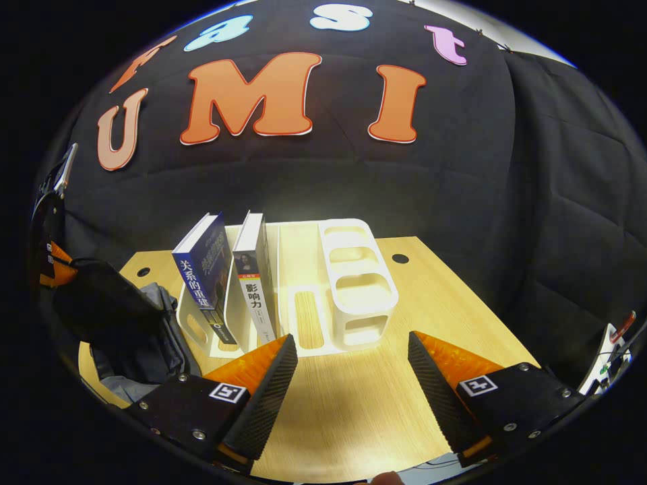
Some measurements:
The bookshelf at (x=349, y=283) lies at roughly 35.4 cm from the camera.
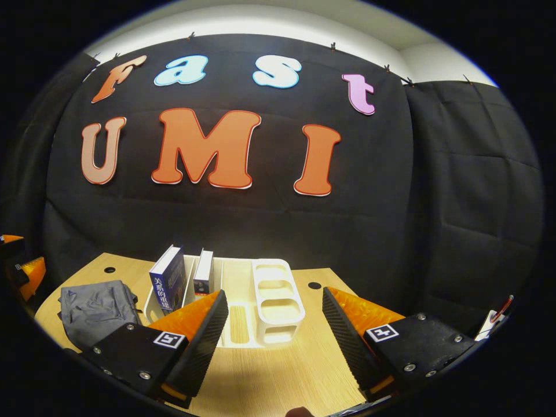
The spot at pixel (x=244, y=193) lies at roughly 63.6 cm from the camera.
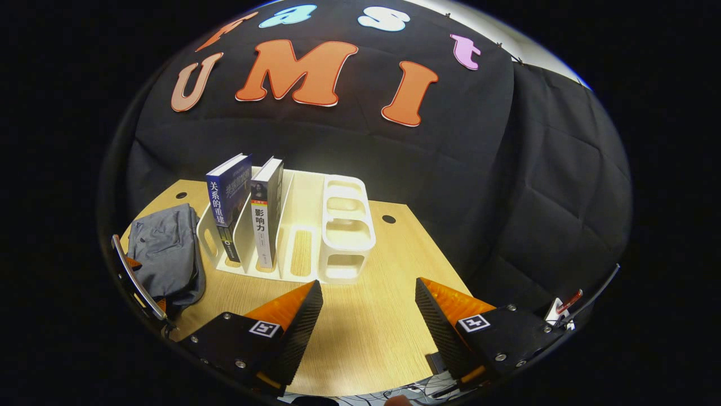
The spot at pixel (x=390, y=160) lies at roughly 67.4 cm from the camera.
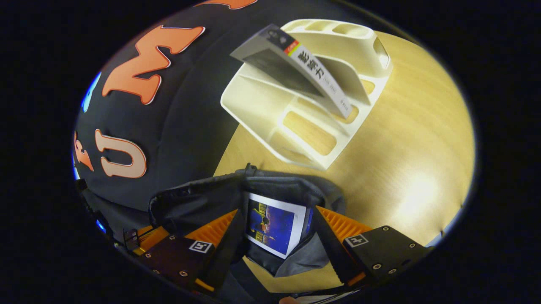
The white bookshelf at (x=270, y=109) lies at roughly 33.6 cm from the camera.
